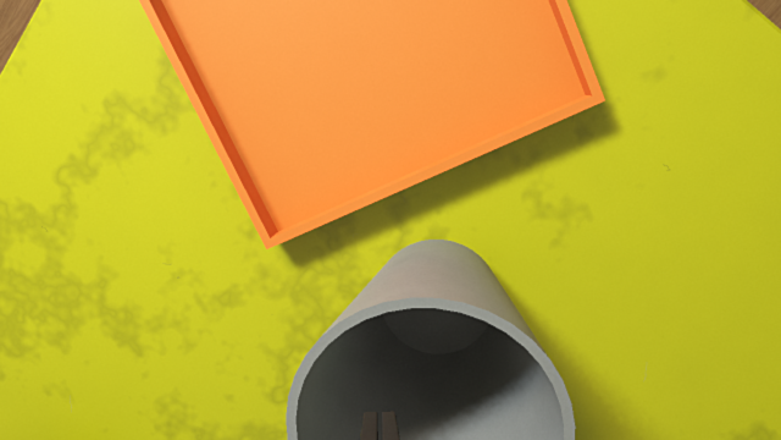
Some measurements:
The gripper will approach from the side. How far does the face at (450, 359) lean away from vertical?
7°.
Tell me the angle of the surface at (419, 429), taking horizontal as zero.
83°.
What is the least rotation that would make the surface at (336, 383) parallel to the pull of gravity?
7°.
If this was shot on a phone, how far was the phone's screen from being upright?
76°.
